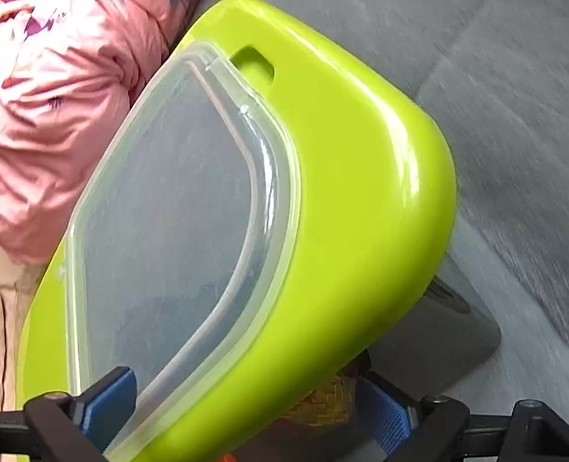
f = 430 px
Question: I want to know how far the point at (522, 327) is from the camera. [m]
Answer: 0.185 meters

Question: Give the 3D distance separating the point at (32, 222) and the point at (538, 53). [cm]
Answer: 67.5 centimeters

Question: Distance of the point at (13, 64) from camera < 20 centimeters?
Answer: no

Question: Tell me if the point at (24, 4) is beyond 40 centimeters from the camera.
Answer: yes

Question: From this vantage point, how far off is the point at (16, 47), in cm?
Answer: 52.9 centimeters

